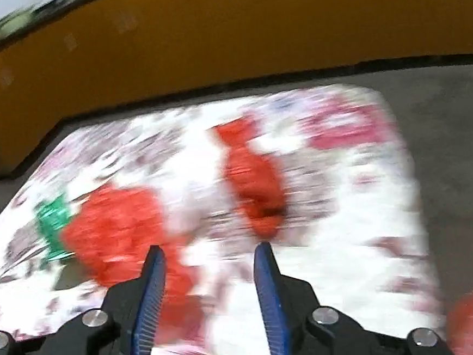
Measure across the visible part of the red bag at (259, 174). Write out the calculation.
Real size: about 4.4 cm
Endpoints: (232, 187), (275, 167)
Size in pixels = sqrt((275 - 232)^2 + (187 - 167)^2) = 47 px
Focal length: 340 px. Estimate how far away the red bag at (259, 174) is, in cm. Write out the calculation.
Depth = focal length * real size / size in pixels = 340 * 4.4 / 47 = 31.8 cm
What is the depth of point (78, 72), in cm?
189.8
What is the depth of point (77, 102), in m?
2.045
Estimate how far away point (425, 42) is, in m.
1.363
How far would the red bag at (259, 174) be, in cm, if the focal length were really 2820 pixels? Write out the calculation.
Depth = focal length * real size / size in pixels = 2820 * 4.4 / 47 = 264.0 cm
